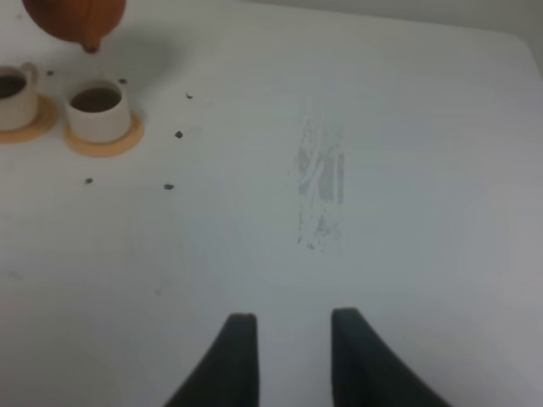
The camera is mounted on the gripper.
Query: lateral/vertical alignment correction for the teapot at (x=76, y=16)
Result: Left 0.147 m, up 0.052 m
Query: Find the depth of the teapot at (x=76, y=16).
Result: About 0.411 m
